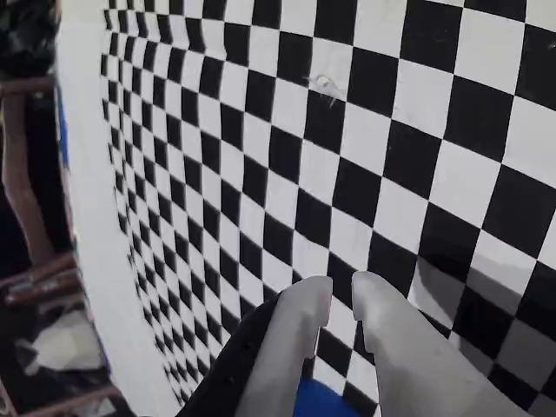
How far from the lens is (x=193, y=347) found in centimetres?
34.4

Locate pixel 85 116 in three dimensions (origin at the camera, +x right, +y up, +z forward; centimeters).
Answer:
(-23.2, 9.1, 43.1)

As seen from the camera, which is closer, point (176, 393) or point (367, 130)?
point (367, 130)

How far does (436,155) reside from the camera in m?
0.139

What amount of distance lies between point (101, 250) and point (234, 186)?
348mm

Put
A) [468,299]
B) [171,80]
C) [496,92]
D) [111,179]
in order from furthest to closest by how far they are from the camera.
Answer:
[111,179]
[171,80]
[468,299]
[496,92]

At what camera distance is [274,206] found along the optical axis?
208 millimetres

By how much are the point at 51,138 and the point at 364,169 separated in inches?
32.14

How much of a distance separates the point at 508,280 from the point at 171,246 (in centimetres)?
24.8

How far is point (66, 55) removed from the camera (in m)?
0.454

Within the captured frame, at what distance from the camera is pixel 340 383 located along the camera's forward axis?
0.684ft

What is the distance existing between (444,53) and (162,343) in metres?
0.372

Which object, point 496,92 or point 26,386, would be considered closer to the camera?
point 496,92

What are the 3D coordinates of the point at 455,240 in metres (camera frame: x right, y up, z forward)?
(0.044, -0.011, 0.141)

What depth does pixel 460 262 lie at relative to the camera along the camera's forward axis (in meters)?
0.142

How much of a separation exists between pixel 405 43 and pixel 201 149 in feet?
0.475

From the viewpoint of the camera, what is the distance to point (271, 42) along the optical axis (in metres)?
0.184

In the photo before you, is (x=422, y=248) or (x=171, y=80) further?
(x=171, y=80)

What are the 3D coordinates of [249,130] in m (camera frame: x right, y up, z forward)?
(-0.028, 0.033, 0.209)

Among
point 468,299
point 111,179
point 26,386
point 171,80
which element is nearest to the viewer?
point 468,299

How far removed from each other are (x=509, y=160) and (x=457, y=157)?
0.018 metres

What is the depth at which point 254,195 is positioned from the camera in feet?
0.718

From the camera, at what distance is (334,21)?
155 millimetres
